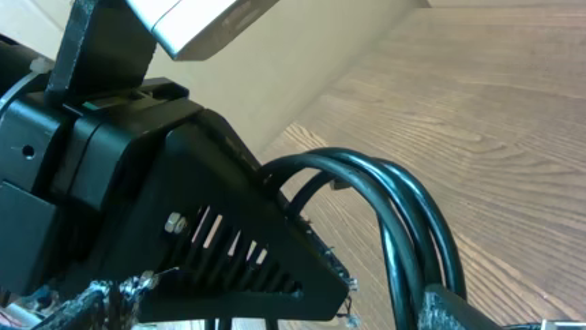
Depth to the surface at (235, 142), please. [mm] 154mm
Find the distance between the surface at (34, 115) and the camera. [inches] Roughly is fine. 4in
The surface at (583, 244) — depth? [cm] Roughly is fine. 39cm
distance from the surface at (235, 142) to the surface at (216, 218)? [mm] 29mm
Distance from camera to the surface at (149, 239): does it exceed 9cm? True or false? True
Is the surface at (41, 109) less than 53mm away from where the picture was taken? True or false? False
